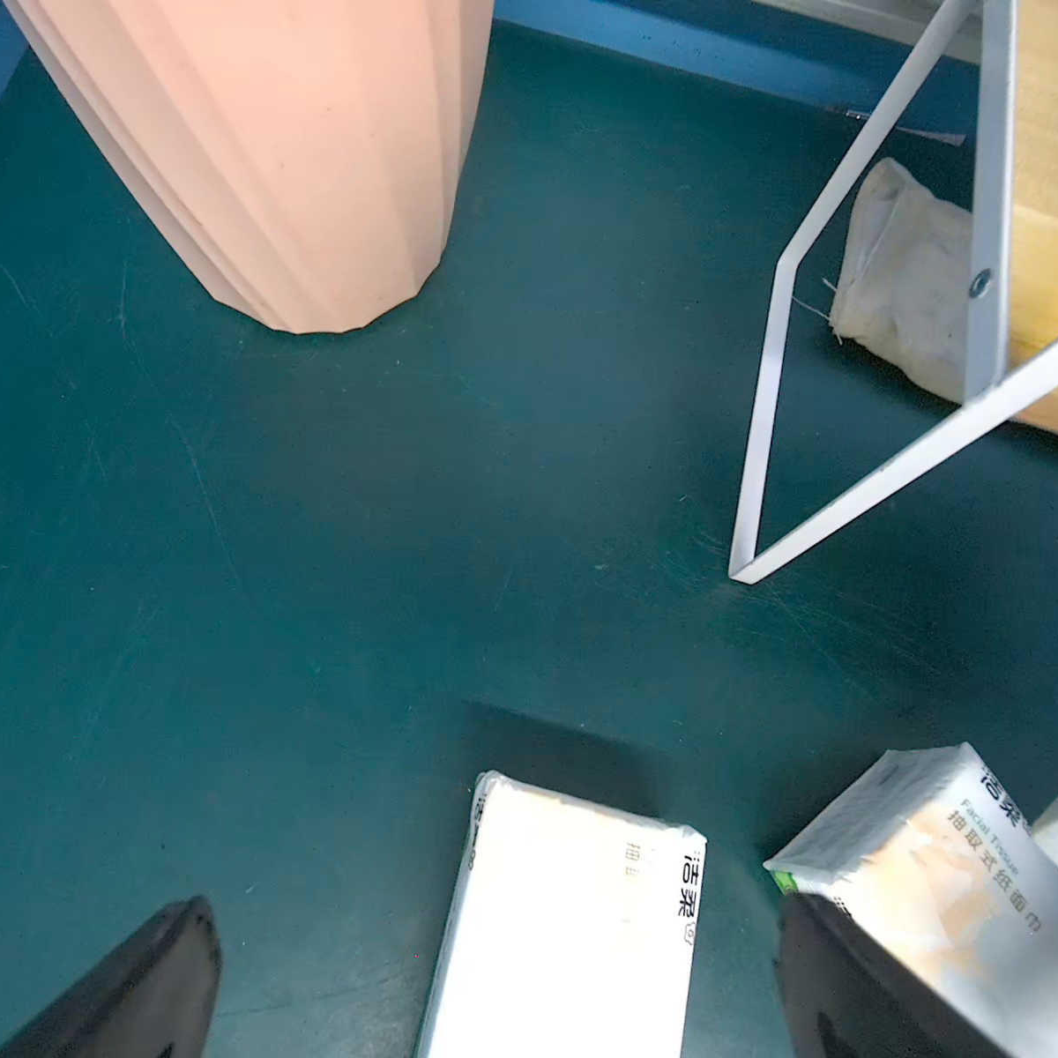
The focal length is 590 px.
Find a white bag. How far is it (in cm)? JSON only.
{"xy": [900, 302], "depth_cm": 33.6}
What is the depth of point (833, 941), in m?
0.08
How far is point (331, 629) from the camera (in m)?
0.28
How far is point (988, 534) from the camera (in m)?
0.32
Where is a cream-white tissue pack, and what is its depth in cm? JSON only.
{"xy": [570, 931], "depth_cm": 21.2}
